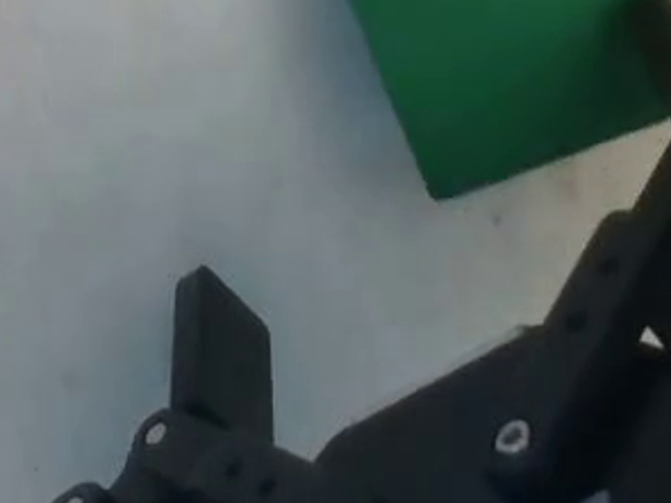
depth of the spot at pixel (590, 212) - 317 mm.
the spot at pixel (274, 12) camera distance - 286 mm.
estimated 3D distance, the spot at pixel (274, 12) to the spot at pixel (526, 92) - 67 mm.
